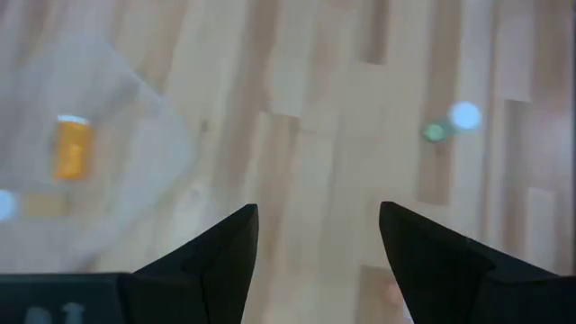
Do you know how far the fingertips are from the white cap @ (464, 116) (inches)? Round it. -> 9
